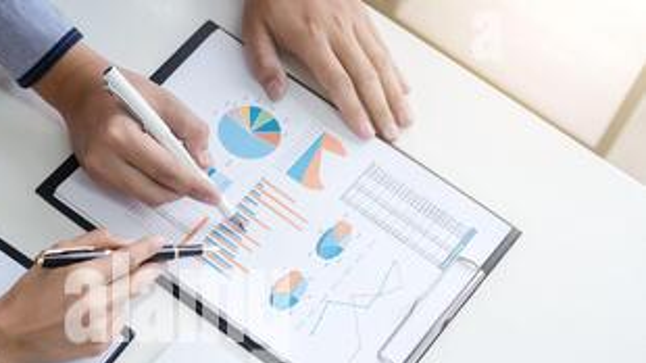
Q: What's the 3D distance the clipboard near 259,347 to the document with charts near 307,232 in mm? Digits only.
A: 87
